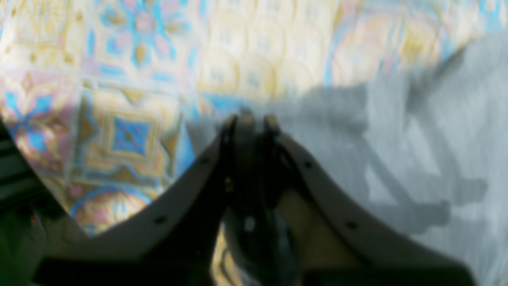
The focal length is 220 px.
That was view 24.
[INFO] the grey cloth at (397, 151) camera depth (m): 0.154
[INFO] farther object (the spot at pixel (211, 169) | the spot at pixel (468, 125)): spot at pixel (468, 125)
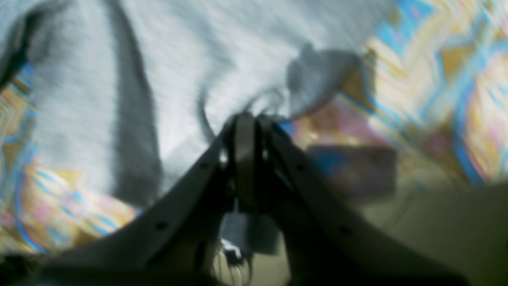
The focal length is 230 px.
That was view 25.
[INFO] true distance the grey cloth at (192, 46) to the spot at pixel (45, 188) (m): 0.117
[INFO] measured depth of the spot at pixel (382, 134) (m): 0.113
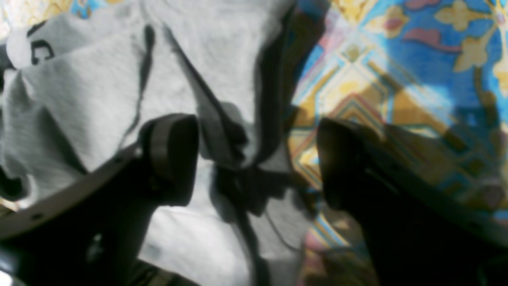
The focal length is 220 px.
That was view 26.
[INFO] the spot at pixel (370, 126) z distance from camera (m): 0.101
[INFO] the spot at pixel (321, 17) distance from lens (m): 0.098
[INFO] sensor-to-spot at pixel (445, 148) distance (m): 0.093
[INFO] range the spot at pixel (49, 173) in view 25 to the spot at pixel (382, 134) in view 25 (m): 0.181
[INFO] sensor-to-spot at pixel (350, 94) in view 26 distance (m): 0.101
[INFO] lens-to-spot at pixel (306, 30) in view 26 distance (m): 0.101
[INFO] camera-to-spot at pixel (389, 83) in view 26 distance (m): 0.094
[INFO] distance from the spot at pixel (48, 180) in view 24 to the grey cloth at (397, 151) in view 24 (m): 0.273
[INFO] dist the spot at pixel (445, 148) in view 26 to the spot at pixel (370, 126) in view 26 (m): 0.031
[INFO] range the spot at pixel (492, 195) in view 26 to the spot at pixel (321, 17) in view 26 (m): 0.106
